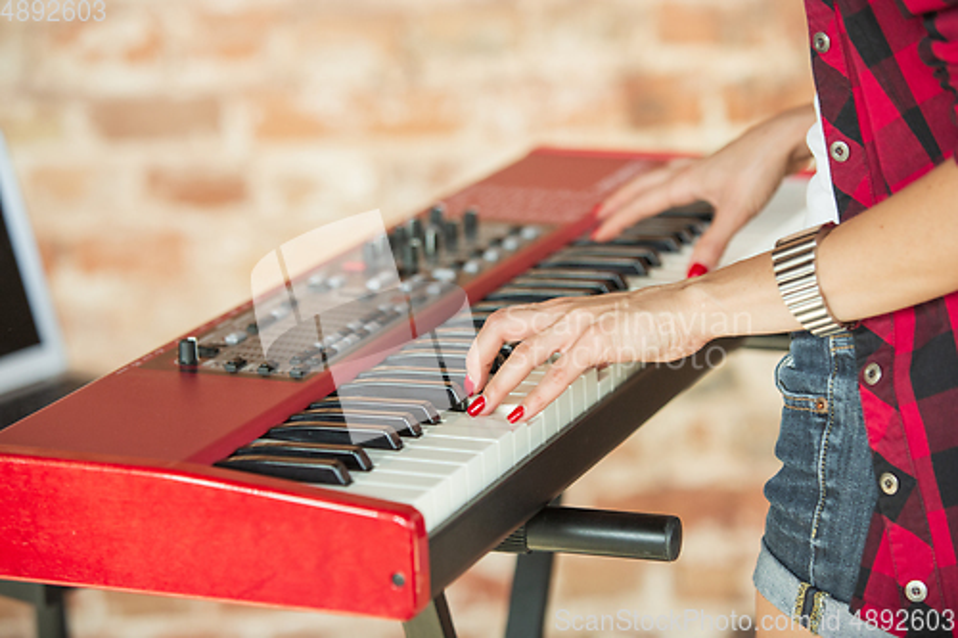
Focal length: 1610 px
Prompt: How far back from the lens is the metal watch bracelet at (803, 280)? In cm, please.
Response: Roughly 98.4 cm.

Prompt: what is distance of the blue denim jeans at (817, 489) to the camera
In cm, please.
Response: Roughly 107.2 cm.

